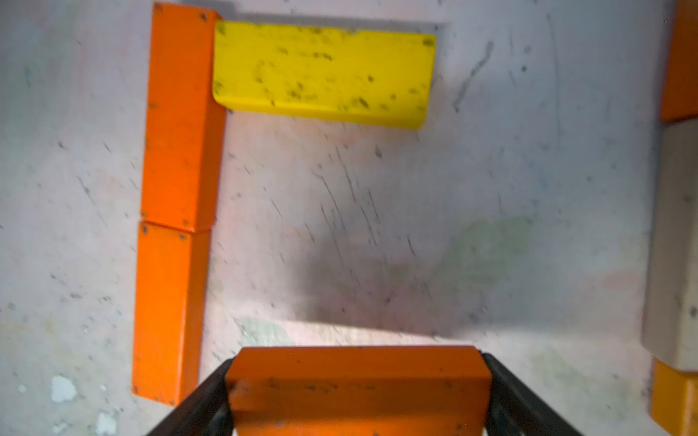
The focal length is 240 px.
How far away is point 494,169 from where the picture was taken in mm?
108

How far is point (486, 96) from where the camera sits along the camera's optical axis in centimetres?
10.5

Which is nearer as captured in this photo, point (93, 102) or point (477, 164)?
point (477, 164)

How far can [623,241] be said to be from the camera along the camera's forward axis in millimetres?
105

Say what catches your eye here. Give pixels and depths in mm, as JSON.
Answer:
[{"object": "yellow block", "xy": [321, 72], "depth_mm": 99}]

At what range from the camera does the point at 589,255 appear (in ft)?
0.35

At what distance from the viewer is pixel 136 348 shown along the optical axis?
12.7 cm

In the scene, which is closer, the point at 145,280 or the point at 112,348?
the point at 145,280

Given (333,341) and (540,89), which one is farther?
(333,341)

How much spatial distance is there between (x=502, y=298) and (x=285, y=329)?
10.9 centimetres

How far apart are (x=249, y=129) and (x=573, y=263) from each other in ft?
0.53

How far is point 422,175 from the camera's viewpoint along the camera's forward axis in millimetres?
112

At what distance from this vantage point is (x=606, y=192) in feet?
0.34

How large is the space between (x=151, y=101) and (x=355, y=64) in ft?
0.30

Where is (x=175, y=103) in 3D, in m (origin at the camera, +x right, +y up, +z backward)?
(-0.078, 0.051, -0.108)

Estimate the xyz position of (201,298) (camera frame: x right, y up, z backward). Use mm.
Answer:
(-80, -36, -131)

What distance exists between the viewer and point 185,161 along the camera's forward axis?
0.11 m

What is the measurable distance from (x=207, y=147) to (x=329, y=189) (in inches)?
2.31
